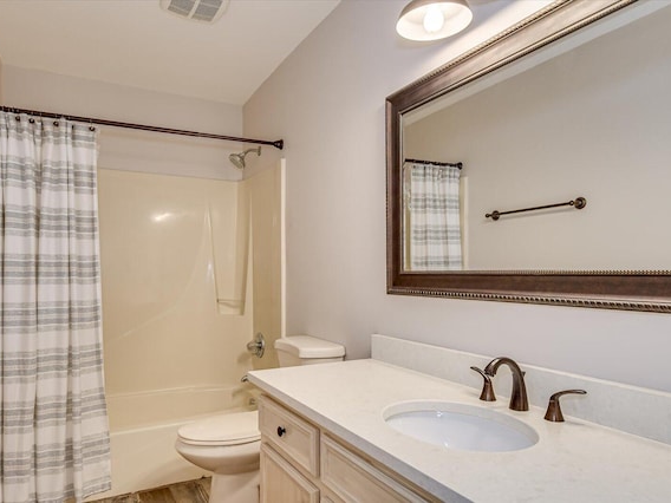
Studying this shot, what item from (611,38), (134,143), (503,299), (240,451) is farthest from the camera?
(134,143)

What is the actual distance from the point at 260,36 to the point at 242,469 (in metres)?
2.20

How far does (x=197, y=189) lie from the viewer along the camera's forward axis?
3.36 m

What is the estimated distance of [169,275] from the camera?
3248 mm

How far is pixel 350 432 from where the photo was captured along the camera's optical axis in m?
1.00

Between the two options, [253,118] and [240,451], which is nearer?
[240,451]

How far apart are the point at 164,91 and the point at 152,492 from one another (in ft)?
8.56

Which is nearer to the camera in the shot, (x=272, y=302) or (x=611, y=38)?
(x=611, y=38)

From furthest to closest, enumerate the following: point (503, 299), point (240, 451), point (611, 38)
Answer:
point (240, 451) > point (503, 299) > point (611, 38)

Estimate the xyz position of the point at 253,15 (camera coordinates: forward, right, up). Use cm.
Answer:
(226, -41, 118)

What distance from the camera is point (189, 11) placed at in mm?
2203

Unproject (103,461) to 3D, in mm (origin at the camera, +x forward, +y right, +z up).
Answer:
(2358, -1199, -1084)

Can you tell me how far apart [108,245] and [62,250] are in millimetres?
782

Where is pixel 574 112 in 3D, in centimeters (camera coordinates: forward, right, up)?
(113, 61, 35)

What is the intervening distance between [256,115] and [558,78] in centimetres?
243

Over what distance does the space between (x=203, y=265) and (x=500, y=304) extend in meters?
2.52

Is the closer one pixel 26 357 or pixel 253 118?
pixel 26 357

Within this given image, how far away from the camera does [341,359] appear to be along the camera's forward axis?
203 cm

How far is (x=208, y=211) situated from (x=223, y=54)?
3.79 feet

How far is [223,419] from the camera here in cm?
222

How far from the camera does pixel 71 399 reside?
2300mm

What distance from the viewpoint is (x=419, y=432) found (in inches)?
47.7

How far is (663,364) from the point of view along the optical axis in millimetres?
940
